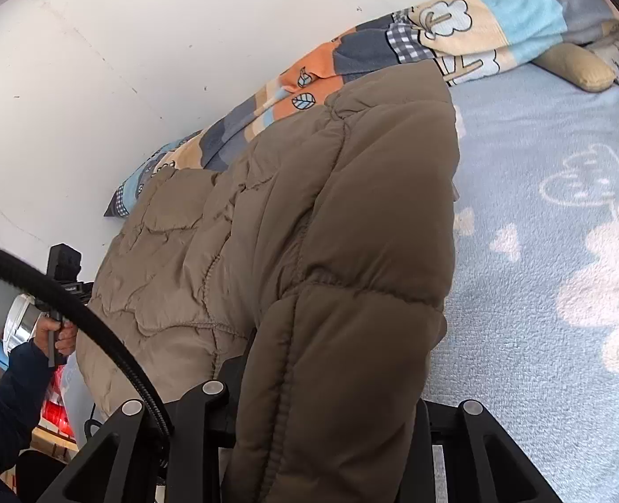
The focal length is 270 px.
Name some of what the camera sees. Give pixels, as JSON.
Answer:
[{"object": "black flexible cable", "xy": [81, 314]}, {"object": "beige cushion", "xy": [574, 68]}]

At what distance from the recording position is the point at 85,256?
2.713 feet

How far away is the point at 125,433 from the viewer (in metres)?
0.047

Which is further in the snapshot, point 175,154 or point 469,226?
point 175,154

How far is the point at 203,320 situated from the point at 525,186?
279 millimetres

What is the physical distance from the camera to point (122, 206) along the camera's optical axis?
35.64 inches

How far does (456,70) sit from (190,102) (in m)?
1.147

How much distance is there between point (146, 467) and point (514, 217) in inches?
10.32

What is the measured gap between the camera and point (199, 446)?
50 mm

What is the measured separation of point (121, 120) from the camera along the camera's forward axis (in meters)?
0.983

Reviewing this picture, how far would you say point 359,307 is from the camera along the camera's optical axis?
6.8cm

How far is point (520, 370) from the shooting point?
0.112m

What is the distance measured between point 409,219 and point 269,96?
60.3 centimetres

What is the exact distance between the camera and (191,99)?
1.032 meters

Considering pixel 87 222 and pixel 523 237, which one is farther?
pixel 87 222

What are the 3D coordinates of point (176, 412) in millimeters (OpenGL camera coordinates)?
(-38, -46, -62)

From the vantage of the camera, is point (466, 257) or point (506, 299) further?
point (466, 257)

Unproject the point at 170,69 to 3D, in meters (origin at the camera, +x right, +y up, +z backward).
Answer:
(-0.610, 0.831, -0.905)
